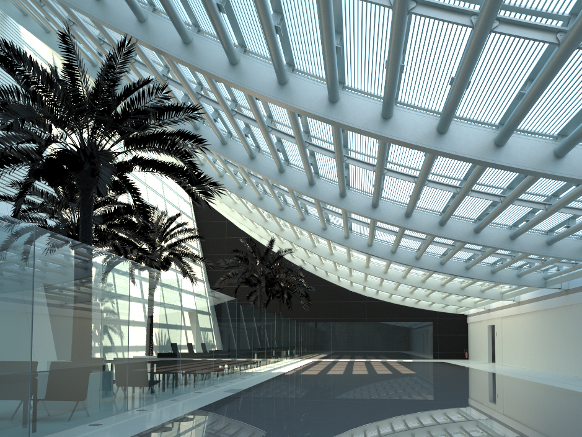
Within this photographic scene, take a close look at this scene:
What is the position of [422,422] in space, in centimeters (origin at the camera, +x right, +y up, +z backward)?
(206, -316, -806)

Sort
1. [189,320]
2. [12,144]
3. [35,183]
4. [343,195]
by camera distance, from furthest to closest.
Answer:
[35,183] > [343,195] > [189,320] > [12,144]

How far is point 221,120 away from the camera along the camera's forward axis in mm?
15637

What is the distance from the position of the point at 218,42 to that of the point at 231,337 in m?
9.43

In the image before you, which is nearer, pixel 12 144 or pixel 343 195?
pixel 12 144

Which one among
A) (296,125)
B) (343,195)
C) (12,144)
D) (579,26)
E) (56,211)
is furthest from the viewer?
(56,211)

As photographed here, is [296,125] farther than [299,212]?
No

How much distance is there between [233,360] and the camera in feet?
55.9

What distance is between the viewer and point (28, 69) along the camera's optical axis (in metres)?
9.78

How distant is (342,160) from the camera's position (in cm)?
1266

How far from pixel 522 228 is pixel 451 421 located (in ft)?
23.3

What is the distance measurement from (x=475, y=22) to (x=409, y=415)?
5.96 m

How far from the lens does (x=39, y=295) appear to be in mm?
6766

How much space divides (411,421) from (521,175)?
229 inches

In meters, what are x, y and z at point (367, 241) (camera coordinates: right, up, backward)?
(3.02, -0.89, -21.36)

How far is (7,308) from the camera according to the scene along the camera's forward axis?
241 inches

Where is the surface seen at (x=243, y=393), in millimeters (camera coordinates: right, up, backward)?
(-1160, -4238, -12748)

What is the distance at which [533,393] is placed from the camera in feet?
41.8

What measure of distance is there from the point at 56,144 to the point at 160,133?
43.6 ft

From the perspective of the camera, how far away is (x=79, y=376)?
7.52 meters

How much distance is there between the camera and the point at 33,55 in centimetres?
2299

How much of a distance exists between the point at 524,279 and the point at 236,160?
11842mm

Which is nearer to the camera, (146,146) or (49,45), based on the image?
(146,146)
